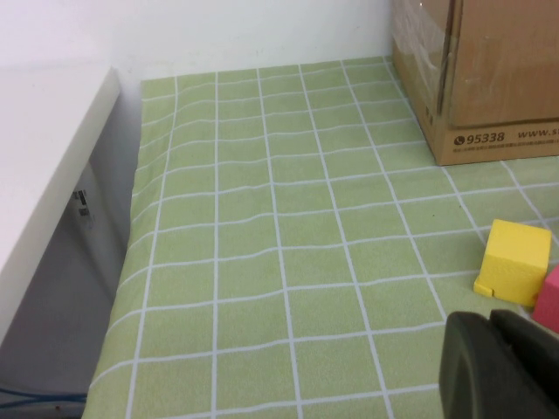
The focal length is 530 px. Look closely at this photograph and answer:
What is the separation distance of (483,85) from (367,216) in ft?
0.419

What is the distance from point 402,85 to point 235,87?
181 mm

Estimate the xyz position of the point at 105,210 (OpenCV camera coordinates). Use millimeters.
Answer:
(-209, -8, 647)

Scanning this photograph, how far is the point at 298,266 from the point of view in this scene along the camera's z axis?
1.223 ft

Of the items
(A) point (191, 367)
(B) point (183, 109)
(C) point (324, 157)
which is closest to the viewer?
(A) point (191, 367)

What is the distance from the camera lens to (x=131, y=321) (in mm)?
350

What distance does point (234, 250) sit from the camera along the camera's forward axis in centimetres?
39.0

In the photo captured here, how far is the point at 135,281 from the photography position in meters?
0.380

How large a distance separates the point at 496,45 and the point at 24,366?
62.2 centimetres

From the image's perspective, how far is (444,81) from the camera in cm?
40.2

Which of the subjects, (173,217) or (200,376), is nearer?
(200,376)

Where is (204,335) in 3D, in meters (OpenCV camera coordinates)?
(-0.045, 0.075, 0.335)

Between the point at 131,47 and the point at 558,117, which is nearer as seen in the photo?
the point at 558,117

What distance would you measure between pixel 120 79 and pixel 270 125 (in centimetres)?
21.1

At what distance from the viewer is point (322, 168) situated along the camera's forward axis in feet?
1.515

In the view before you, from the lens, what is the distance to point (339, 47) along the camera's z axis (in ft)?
1.991

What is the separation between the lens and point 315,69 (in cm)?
60.6

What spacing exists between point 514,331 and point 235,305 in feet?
0.869

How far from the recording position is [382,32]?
59.8cm

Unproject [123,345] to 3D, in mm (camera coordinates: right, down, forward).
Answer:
(-97, 82, 337)

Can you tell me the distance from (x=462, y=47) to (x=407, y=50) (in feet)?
0.496

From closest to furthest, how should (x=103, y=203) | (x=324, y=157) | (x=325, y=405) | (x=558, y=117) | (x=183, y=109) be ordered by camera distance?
(x=325, y=405) → (x=558, y=117) → (x=324, y=157) → (x=183, y=109) → (x=103, y=203)

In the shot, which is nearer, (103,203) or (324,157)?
(324,157)
